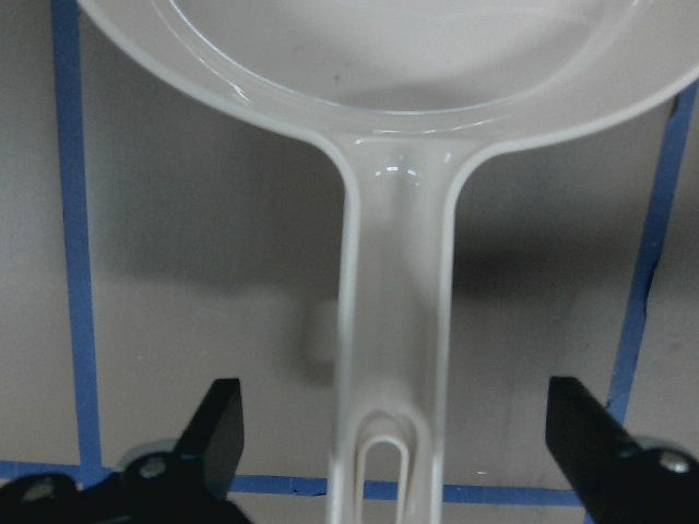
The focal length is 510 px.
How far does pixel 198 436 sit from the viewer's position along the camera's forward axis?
11.1 cm

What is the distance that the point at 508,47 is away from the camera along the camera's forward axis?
19.2 cm

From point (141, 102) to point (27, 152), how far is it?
50 mm

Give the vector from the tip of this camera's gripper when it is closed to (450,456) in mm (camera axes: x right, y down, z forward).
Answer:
(31, 52, 76)

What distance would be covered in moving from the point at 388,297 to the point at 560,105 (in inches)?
3.78

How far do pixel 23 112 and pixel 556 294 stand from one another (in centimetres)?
22.7

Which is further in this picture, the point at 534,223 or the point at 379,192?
the point at 534,223

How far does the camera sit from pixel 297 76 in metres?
0.192

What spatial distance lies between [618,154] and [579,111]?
0.044 meters

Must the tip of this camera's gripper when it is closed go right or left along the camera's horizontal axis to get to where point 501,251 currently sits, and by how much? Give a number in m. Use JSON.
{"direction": "right", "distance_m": 0.048}

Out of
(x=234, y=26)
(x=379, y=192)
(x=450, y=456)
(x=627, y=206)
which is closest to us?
(x=379, y=192)

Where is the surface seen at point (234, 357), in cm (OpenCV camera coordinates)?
(-5.4, 4.2, 22.1)

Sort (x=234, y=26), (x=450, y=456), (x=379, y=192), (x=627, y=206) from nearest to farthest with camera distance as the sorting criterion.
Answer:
(x=379, y=192) → (x=234, y=26) → (x=627, y=206) → (x=450, y=456)

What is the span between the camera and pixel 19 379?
0.222 meters

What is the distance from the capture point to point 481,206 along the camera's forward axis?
20.8 centimetres

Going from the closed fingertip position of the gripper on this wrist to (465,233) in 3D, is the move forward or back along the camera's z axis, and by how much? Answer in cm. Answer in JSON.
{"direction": "forward", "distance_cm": 5.2}

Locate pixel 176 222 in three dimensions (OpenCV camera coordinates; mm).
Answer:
(-74, -16, 207)

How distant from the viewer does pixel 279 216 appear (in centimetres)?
20.7

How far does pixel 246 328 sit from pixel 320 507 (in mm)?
95

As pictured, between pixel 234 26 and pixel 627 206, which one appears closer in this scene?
pixel 234 26

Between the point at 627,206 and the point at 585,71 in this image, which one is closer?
the point at 585,71

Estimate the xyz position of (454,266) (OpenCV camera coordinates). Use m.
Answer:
(0.040, 0.003, 0.214)

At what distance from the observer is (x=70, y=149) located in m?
0.200

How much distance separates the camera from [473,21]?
0.189 m

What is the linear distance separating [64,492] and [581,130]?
0.168 metres

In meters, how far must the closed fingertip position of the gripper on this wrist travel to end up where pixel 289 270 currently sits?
0.075

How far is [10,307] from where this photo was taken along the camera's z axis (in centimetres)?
21.4
